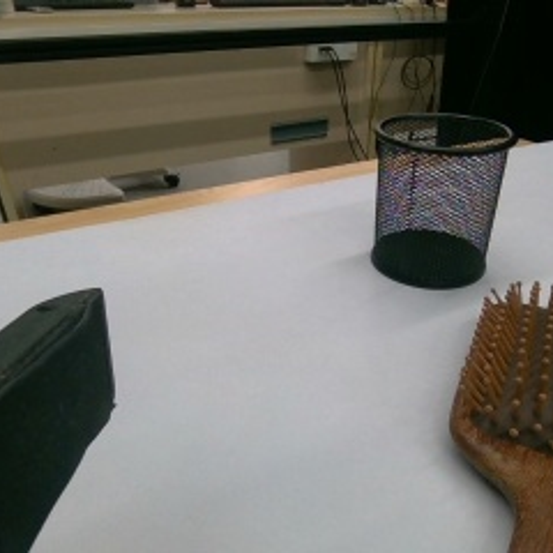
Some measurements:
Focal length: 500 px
<question>How long is the cup at x=441, y=150 physically? Use a full sentence.</question>
<answer>Lengthwise, the cup at x=441, y=150 comes in at around 12.4 cm.</answer>
<question>Can you estimate how wide the cup at x=441, y=150 actually is? Use a full sentence.</question>
<answer>Width-wise, the cup at x=441, y=150 comes in at 7.6 cm.</answer>
<question>Distance of the cup at x=441, y=150 from the lens? Use a full sentence.</question>
<answer>The distance between the lens and the cup at x=441, y=150 is 29.1 cm.</answer>
